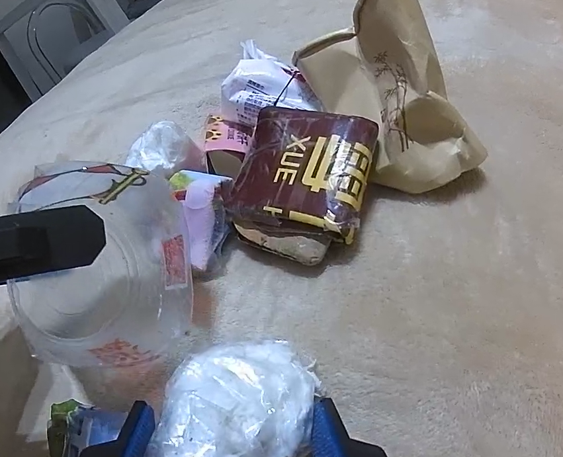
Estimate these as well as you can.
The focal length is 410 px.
Which sits closer to the camera, the surface at 372,59 or the surface at 152,110, in this frame? -> The surface at 372,59.
Which sits closer to the camera, the surface at 206,163 or the surface at 46,151, in this frame? -> The surface at 206,163.
Which sits closer to the camera, the surface at 386,289 or the surface at 21,81, in this frame? -> The surface at 386,289.
At what distance from the camera does the surface at 416,75 appear? A rough figure will do. -> 6 inches.
what's the real distance the surface at 206,163 to the surface at 152,110
A rough figure will do. -> 6 inches.
What is the distance between the surface at 372,59 and the surface at 386,289, measured point to point? A rough figure will do. -> 4 inches.
Distance, the surface at 21,81 to the surface at 416,75? A rough figure will do. -> 60 inches.
